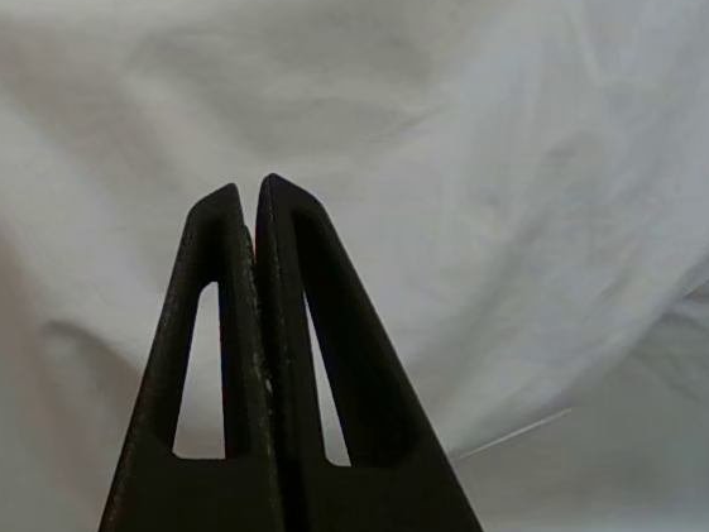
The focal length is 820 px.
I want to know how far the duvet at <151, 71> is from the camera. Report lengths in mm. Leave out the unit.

248

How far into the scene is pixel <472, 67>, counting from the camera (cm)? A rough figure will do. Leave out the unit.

32

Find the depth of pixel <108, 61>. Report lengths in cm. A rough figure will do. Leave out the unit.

24

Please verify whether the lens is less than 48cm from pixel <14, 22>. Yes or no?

Yes.

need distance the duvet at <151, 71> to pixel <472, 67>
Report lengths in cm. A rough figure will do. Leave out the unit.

13

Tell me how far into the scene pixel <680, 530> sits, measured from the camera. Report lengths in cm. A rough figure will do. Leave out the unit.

50

